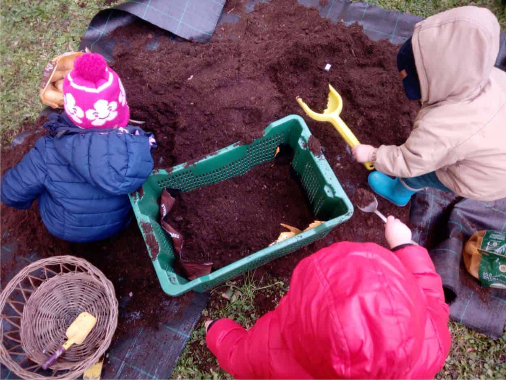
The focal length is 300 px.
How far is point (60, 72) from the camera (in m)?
1.65
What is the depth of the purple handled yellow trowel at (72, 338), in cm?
137.3
